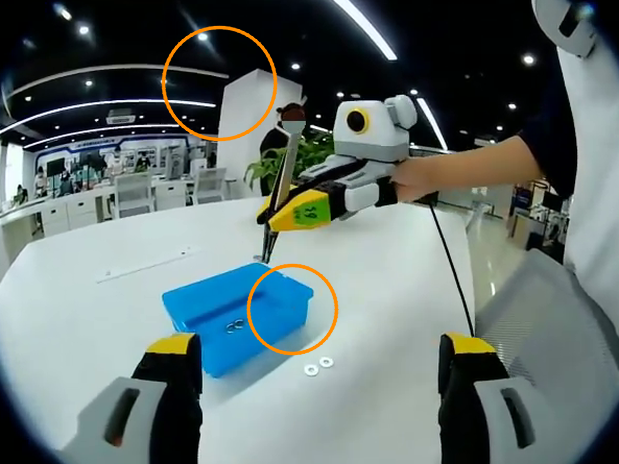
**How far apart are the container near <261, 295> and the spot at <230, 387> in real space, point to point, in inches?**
7

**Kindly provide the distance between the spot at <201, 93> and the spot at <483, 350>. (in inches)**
213

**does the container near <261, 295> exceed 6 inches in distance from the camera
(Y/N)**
Y.

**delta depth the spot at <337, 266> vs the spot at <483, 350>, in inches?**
16

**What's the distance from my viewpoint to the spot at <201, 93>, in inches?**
146

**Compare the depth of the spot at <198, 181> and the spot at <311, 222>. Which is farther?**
spot at <198, 181>

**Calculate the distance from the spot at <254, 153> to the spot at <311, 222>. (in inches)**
130

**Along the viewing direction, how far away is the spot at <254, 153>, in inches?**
123

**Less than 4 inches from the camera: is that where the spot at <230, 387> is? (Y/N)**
N.

